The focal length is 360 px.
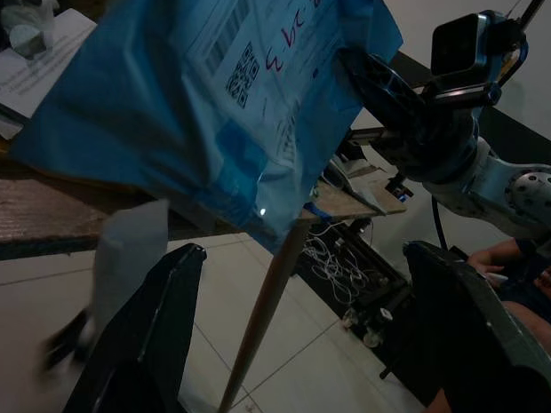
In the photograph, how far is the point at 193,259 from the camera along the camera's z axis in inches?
3.99

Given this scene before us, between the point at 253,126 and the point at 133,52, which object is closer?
the point at 133,52

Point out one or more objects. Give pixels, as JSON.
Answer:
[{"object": "bag", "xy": [212, 103]}]

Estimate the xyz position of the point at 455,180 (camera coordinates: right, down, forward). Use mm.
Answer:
(149, -21, 298)

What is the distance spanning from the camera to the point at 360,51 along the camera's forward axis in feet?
0.828

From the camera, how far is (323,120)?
27.4cm

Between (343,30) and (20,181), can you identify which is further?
(343,30)

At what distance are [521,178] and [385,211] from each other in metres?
0.283

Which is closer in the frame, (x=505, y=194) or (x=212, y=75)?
(x=212, y=75)

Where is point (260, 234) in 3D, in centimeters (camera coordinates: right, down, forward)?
(-1.0, 1.9, 25.2)

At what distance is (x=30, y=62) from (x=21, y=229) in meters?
0.075

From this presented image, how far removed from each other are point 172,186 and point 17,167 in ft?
0.225

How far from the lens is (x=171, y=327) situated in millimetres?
79

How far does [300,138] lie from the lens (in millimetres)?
272

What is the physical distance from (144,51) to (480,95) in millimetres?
202

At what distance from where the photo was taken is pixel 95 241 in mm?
159

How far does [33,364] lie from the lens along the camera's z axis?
0.789 meters

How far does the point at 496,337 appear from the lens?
0.224ft
